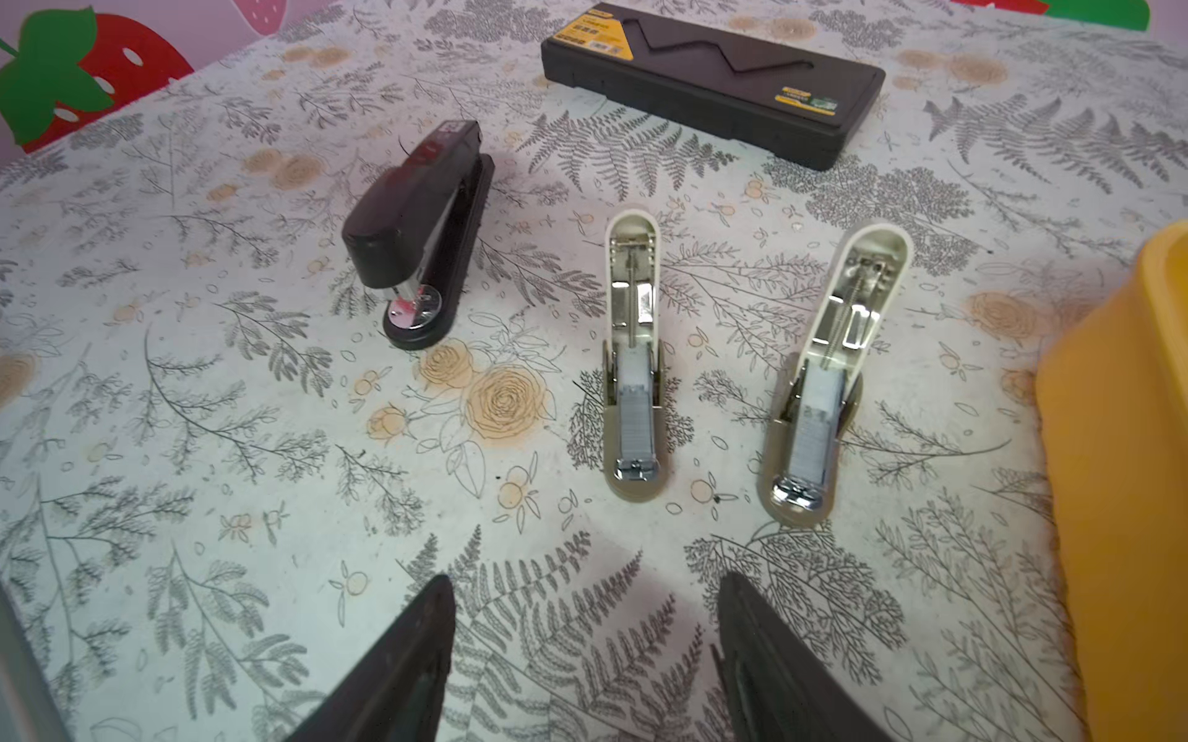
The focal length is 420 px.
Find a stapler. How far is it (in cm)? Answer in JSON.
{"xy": [410, 227], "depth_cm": 19.5}
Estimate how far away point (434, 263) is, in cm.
24.4
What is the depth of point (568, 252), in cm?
25.2
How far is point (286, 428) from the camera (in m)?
0.20
